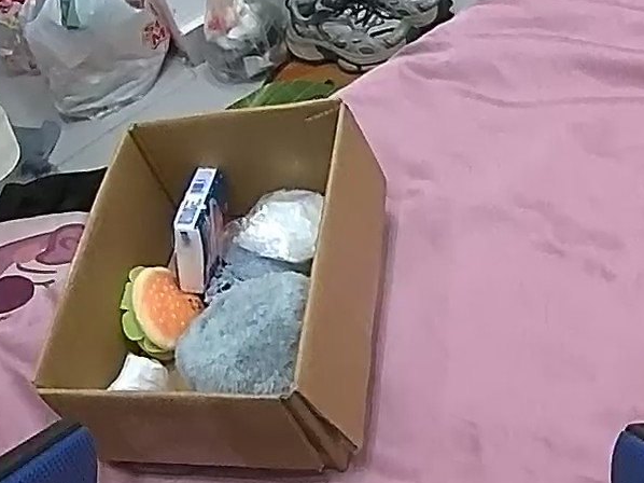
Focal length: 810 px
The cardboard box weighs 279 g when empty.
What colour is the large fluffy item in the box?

Greyish blue

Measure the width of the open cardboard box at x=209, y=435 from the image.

7.1in

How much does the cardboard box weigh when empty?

The empty cardboard box weighs 279 g.

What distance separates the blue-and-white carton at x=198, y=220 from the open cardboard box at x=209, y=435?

5.5in

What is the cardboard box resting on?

A pink cloth

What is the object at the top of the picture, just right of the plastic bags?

A shoe

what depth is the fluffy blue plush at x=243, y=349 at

15.1in

